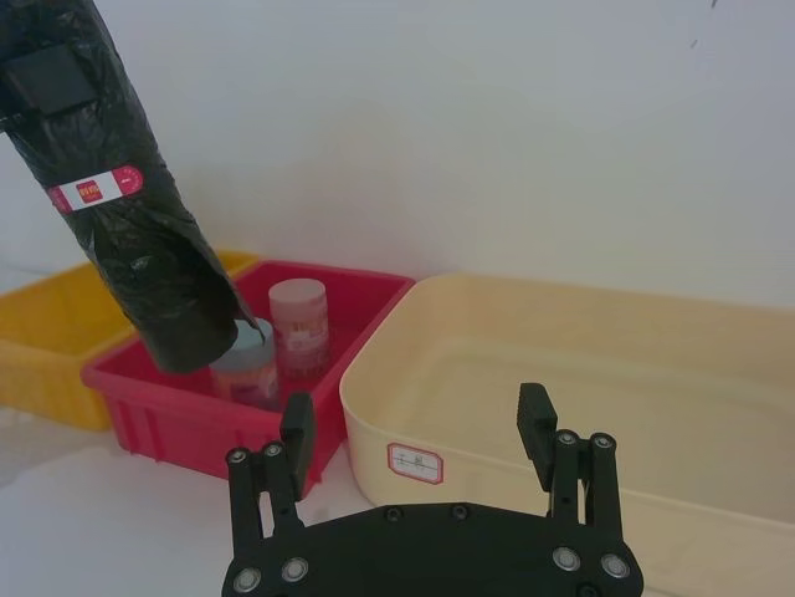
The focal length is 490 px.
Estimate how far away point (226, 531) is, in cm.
30.8
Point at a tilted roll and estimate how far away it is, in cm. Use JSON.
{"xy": [126, 210], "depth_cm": 18.9}
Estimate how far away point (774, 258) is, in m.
0.40
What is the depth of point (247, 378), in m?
0.34
